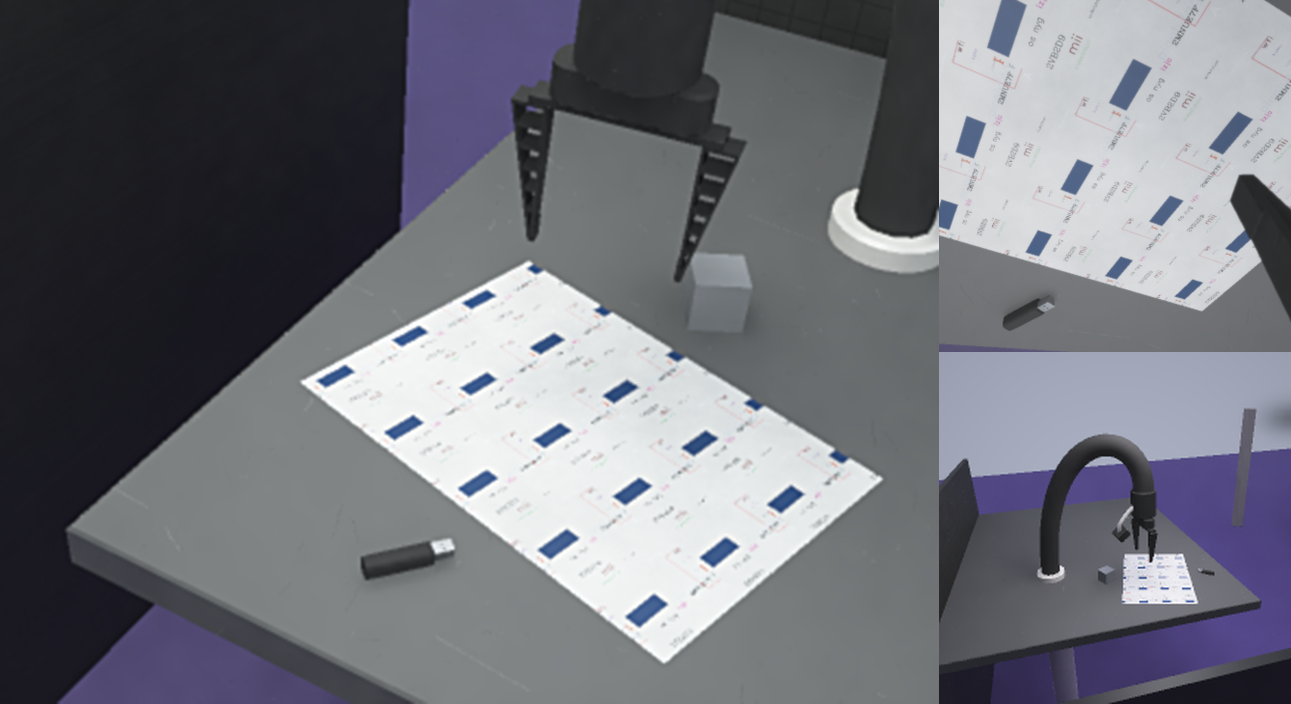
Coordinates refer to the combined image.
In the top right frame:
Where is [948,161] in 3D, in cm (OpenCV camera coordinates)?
(-9.7, -0.8, 19.5)

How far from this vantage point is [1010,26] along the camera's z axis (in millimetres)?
155

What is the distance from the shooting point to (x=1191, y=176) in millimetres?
214

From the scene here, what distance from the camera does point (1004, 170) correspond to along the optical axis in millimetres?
202

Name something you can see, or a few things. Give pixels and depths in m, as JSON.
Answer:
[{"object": "plug", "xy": [1028, 312], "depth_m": 0.274}]

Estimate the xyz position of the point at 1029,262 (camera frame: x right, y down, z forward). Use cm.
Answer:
(-6.4, 6.4, 25.4)

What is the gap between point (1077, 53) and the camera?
0.541 feet

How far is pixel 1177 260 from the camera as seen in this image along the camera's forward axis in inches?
10.30

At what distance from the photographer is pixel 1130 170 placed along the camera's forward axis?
0.209 meters

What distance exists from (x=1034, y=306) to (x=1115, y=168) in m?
0.143

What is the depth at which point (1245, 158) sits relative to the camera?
0.209m

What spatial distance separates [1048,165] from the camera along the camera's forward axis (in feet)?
0.663

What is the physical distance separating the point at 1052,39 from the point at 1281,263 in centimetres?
13.3
